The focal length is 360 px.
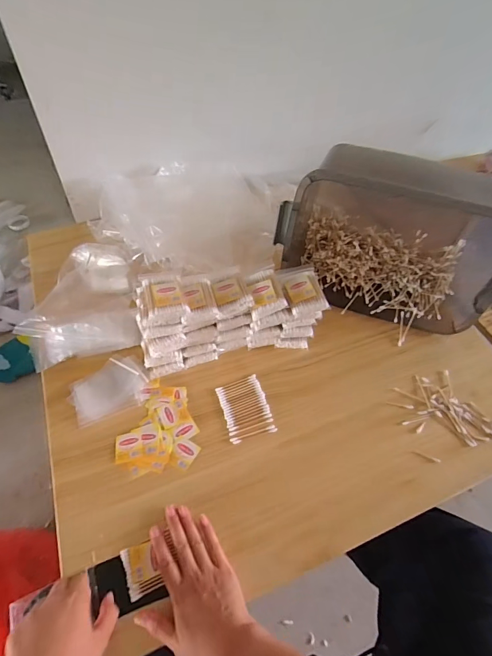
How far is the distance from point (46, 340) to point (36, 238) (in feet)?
0.905

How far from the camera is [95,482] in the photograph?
51.2 cm

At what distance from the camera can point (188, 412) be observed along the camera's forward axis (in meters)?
0.582

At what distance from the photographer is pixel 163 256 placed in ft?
2.154

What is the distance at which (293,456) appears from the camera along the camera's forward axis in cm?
56.4

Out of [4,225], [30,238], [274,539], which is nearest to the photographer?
[274,539]

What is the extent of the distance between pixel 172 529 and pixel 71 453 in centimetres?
18.7

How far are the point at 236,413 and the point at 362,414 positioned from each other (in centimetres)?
20.8

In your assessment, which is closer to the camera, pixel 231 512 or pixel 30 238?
pixel 231 512

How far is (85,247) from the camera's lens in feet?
2.324

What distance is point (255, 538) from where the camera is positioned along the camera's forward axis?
49.2 cm

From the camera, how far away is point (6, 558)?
29.68 inches

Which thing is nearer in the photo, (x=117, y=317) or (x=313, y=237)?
(x=117, y=317)

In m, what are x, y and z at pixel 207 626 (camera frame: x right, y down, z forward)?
(-0.042, 0.327, 0.396)

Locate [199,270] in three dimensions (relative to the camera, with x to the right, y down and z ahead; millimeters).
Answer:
(-91, -112, 700)

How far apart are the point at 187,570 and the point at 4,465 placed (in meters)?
0.850

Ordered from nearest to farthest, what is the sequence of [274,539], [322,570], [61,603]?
[61,603] → [274,539] → [322,570]

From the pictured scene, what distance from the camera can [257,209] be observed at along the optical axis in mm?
820

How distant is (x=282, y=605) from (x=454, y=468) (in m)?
0.594

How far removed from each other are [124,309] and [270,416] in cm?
32.0

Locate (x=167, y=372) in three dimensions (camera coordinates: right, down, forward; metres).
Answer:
(-0.133, 0.075, 0.610)

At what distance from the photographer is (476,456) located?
1.922 ft
